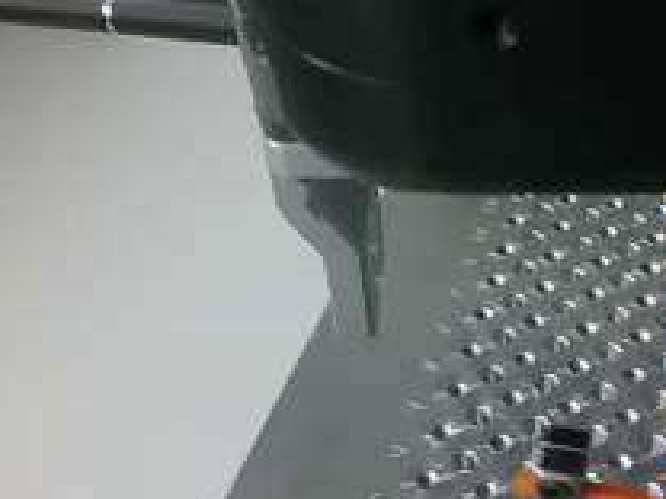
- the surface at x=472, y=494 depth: 0.31 m.
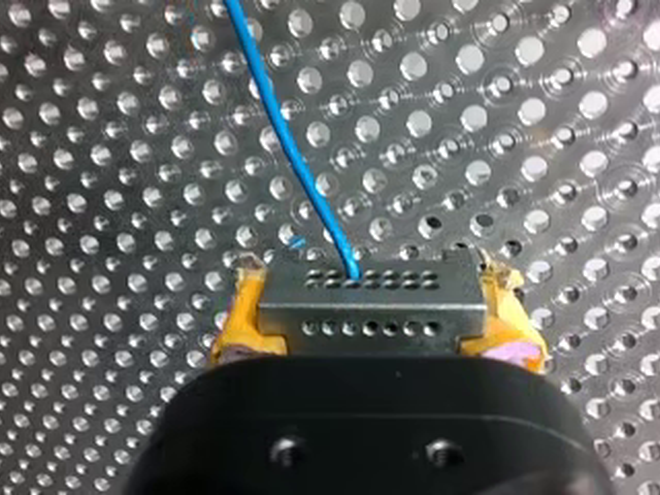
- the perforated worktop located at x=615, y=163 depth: 0.21 m.
